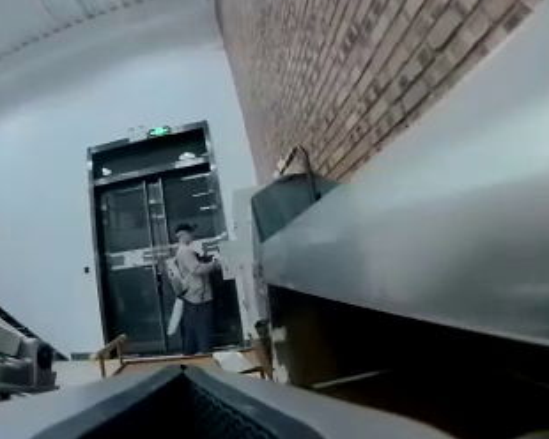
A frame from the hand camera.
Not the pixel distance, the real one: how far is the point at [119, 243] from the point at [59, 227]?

around 0.97 m

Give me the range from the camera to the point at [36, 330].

around 2.66 m

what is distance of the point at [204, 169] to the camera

around 3.74 m

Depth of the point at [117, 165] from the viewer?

around 3.46 m

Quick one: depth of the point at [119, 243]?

around 3.31 m

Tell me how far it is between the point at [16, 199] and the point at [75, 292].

around 1.87 m

